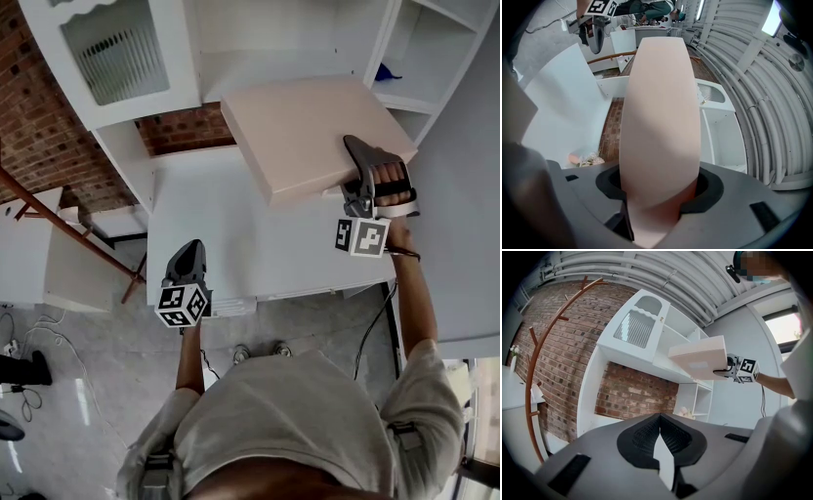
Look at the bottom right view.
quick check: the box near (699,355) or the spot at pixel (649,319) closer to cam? the box near (699,355)
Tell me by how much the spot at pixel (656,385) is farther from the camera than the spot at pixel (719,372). roughly 45.2 cm
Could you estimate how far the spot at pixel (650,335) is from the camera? roughly 39.1 cm
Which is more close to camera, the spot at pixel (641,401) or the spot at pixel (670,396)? the spot at pixel (641,401)
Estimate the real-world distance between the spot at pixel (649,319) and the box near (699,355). roughly 38.6 cm
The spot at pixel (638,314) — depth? roughly 37.4 cm
